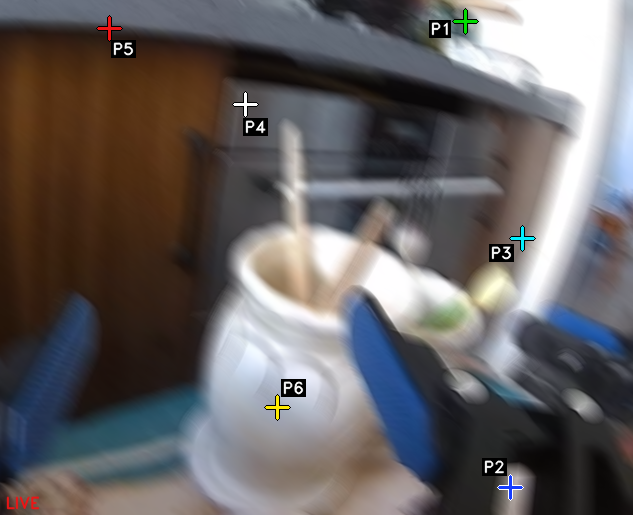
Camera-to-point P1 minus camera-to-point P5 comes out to 32.4 in.
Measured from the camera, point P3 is 43.4 in away.
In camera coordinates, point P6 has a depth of 6.9 in.
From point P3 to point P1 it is 25.4 in.
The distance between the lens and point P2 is 10.8 in.
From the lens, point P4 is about 16.9 in away.
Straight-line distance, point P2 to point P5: 19.1 in.
